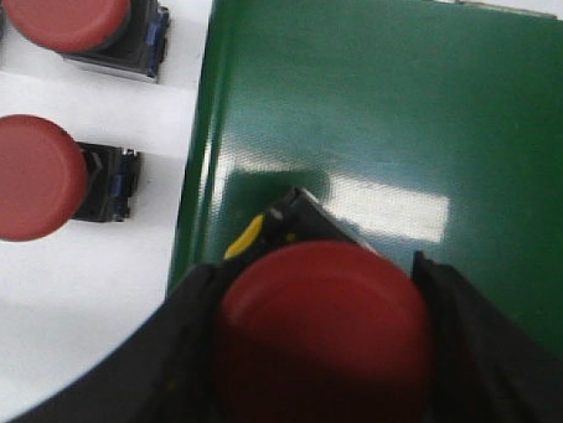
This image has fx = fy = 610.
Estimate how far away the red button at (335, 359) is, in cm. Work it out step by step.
Actual size: about 3.7 cm
Edges: (213, 359), (430, 359)
Size in pixels = 430 - 213 = 217 px
Distance from the camera = focal length * actual size / size in pixels = 610 * 3.7 / 217 = 10.4 cm
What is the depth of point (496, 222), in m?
0.193
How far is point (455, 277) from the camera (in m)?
0.113
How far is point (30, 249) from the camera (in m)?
0.252
